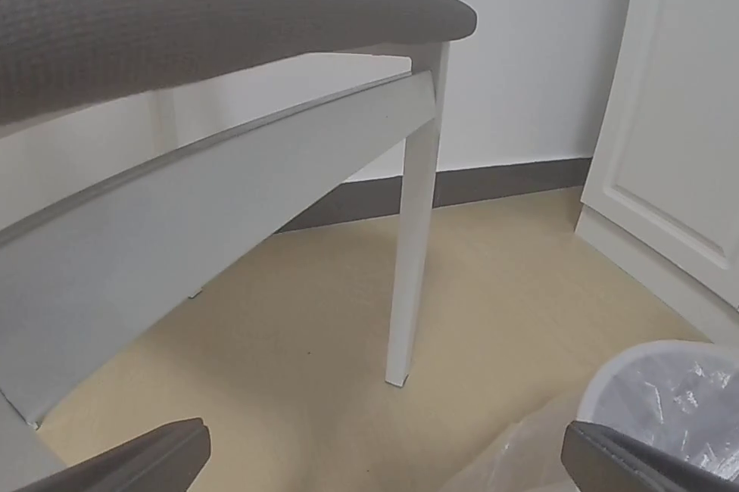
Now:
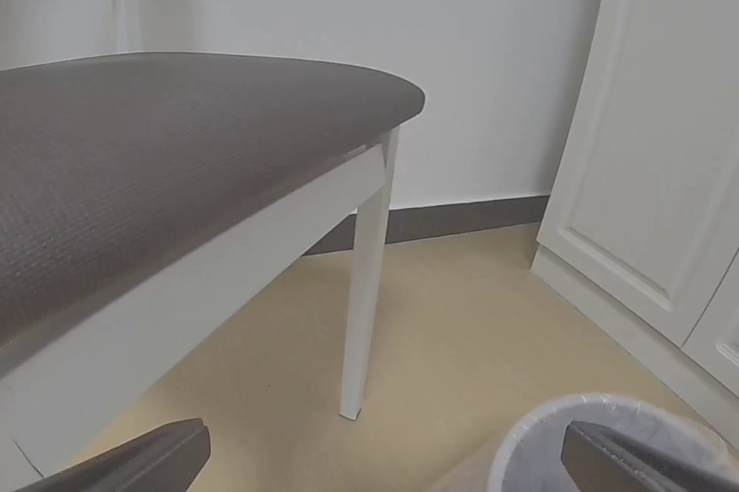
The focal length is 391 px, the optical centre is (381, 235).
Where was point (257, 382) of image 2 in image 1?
[297, 350]
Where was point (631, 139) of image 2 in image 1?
[680, 89]
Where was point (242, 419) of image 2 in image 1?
[282, 389]
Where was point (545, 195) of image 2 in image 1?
[588, 157]
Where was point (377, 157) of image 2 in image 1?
[425, 85]
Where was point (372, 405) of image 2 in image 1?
[418, 372]
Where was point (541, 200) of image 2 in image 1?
[584, 162]
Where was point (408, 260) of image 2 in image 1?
[450, 224]
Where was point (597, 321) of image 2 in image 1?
[647, 284]
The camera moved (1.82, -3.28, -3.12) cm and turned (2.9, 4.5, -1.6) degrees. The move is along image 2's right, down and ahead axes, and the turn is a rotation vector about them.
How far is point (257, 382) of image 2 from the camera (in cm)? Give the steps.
In image 1: (297, 350)
Lens distortion: too large to triangulate
Estimated depth ~ 55.0 cm
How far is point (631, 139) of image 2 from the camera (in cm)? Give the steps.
In image 1: (680, 89)
Lens distortion: too large to triangulate
Estimated depth ~ 63.3 cm
